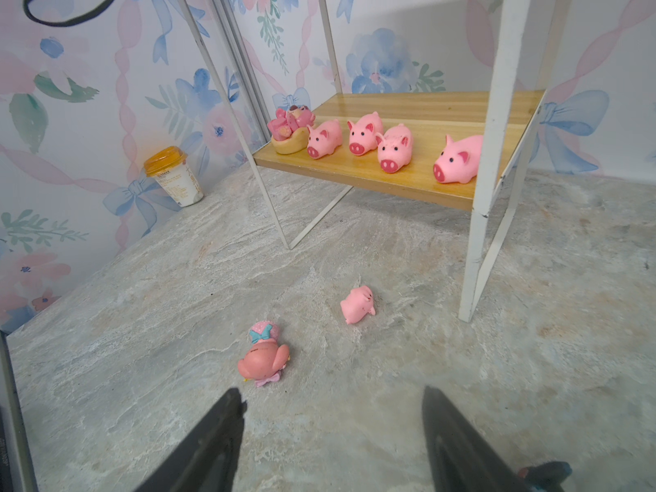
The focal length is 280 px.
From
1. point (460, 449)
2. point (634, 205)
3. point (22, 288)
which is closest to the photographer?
point (460, 449)

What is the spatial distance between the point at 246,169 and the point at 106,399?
0.532m

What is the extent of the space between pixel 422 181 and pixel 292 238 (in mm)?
295

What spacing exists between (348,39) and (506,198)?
0.417m

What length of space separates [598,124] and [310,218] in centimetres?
46.8

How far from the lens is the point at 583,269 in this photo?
0.315 m

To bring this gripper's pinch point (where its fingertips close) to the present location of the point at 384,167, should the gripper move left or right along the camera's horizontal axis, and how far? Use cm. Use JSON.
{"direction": "right", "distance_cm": 4.9}

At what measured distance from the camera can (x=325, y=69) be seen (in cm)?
62.3

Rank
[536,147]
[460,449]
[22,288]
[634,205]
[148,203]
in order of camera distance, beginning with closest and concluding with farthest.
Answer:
[460,449]
[634,205]
[536,147]
[22,288]
[148,203]

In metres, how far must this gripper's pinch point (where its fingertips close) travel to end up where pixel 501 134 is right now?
0.169

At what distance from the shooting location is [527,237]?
0.366 metres

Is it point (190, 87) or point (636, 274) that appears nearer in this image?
point (636, 274)

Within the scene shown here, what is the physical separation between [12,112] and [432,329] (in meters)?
0.727

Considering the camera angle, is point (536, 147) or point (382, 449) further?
point (536, 147)

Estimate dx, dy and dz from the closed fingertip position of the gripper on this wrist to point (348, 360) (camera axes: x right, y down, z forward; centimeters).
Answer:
(2.0, 7.1, 21.8)

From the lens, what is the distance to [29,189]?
0.513 meters

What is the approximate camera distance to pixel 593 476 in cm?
20.3

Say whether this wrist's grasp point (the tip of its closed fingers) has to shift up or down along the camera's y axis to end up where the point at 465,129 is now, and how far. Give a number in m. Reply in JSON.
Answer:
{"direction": "up", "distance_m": 0.162}

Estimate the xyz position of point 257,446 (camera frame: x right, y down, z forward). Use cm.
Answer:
(-7.0, 18.6, 27.6)

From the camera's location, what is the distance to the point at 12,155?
0.486m

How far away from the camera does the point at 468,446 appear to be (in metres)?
0.066

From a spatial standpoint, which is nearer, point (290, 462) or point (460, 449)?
point (460, 449)

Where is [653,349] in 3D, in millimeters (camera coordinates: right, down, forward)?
(301, 90, 245)

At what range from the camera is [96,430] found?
0.332 meters

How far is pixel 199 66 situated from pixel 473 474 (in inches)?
33.21

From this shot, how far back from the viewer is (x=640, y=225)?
334 millimetres

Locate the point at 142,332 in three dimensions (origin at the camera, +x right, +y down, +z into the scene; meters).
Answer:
(-0.278, 0.121, 0.424)
